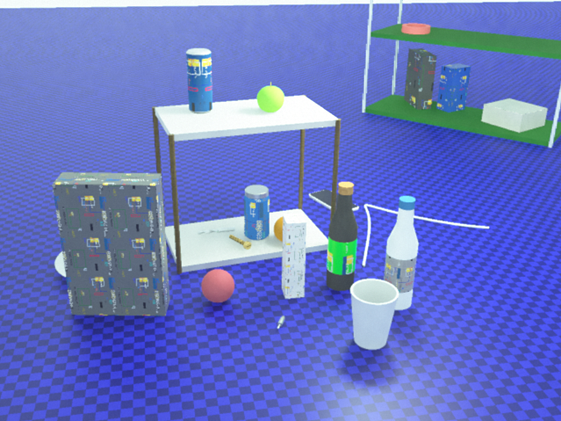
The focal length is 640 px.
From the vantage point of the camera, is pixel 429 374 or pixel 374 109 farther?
pixel 374 109

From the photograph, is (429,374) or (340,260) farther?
(340,260)

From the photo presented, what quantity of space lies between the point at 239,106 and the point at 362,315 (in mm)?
588

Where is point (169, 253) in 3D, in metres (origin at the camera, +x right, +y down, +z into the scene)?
(-0.258, 0.100, 1.485)

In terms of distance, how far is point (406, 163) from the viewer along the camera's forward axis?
2055 millimetres

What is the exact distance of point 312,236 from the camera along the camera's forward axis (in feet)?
5.057

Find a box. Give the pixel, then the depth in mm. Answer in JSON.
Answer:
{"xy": [293, 255], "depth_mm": 1277}

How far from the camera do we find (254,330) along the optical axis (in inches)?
47.79

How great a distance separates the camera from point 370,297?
1197 millimetres

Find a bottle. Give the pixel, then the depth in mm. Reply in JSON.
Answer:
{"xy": [342, 242], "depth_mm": 1299}

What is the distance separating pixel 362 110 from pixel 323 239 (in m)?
1.171

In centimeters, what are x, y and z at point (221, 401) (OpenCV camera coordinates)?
(-9.6, 31.1, 103.7)

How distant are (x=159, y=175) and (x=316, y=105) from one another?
18.29 inches

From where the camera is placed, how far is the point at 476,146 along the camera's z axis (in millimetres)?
2215

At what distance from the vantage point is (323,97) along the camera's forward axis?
2787 millimetres

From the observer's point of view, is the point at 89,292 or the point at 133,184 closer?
the point at 133,184

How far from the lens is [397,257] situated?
1.240 meters

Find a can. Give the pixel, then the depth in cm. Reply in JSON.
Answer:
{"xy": [199, 80], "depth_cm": 137.2}

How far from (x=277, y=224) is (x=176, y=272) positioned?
0.852ft

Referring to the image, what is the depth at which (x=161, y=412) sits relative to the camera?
1.011 metres
